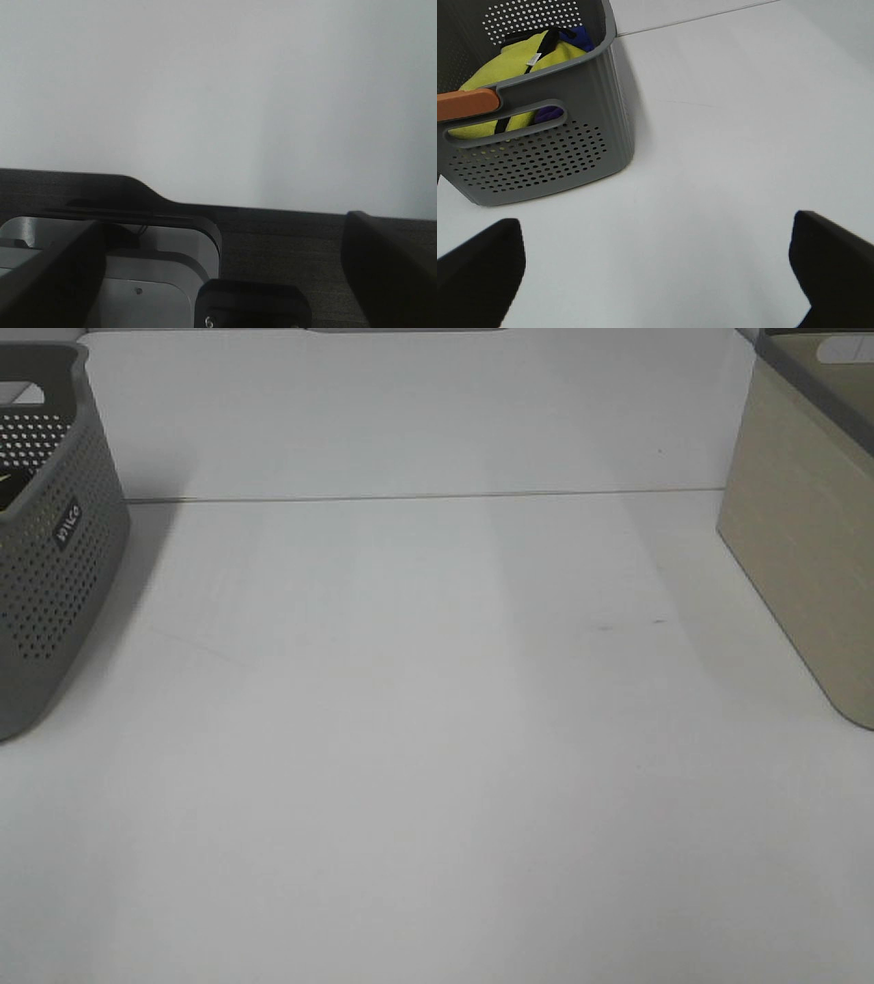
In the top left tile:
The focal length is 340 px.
**What's the distance to the surface at <211, 121> from the camera position in mm? Leave out the unit.**
321

**What's the difference between how far the surface at <51, 189> is and how far the surface at <376, 153> is from the camera in mm? Leave out the unit.**
956

**distance the surface at <376, 153> and the surface at <209, 188>
[mm] Leave out the unit.**
155

**Tell me the distance from the viewpoint to the surface at <391, 166>. [mm] Leave out the unit.**
310

**need distance the surface at <211, 121> to the surface at <391, 166>
[mm] Leave out the unit.**
168

**So how far away from us is the surface at <258, 92> in this picture in mm? Leave out the unit.**
317

**Where along the depth axis is the surface at <209, 188>, counting from the camera in mm? Leave out the unit.**
323

**What's the camera's distance to the surface at <421, 68> in mm? Leave out the unit.**
305

